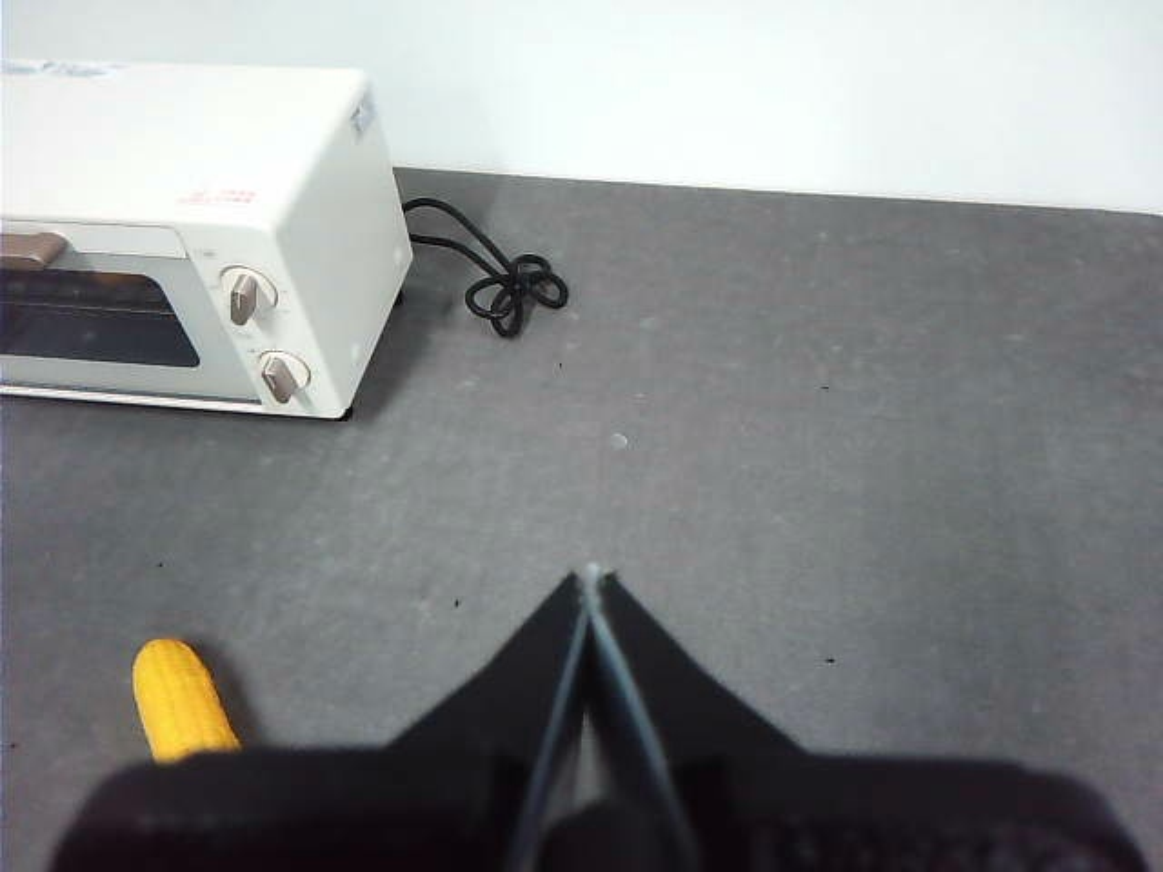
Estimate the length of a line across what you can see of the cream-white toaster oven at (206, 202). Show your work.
True size ≈ 25.9 cm
Opposite edges: (200, 408), (210, 66)
Apparent size = √((210 − 200)² + (408 − 66)²) = 342 px
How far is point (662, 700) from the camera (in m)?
0.09
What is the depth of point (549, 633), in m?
0.10
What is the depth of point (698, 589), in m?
0.56
